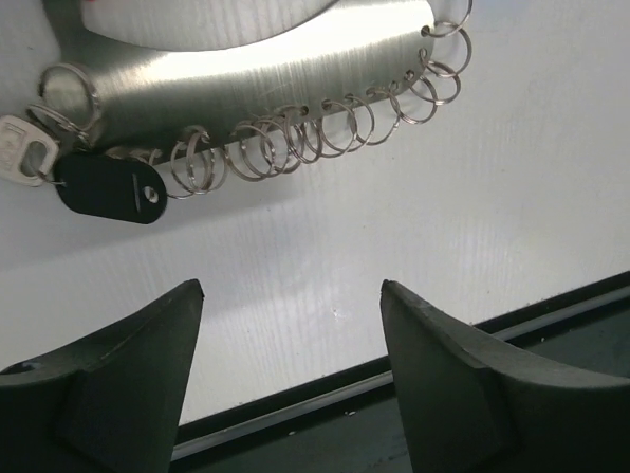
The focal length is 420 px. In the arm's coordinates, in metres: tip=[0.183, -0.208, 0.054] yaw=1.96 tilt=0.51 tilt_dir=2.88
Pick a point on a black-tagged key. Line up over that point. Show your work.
Black-tagged key: at (112, 187)
Where the gripper would land: (259, 234)
Gap right in the image ≈ -0.055 m
Gap up in the image ≈ 0.032 m
Image right, in the arm's axes = (cos(yaw), sin(yaw)) = (cos(1.96), sin(1.96)) = (-0.379, 0.925)
Image up, in the arm's axes = (-sin(yaw), cos(yaw)) = (-0.925, -0.379)
Move = gap right * image right + gap up * image up = -0.055 * (-0.379, 0.925) + 0.032 * (-0.925, -0.379) = (-0.009, -0.063) m
Target = tip + move = (0.183, -0.208) + (-0.009, -0.063) = (0.174, -0.271) m
Distance to move = sqrt((-0.009)^2 + (-0.063)^2) = 0.064 m
Lined up before the move (within 0.02 m)? 0.064 >= 0.02, so no
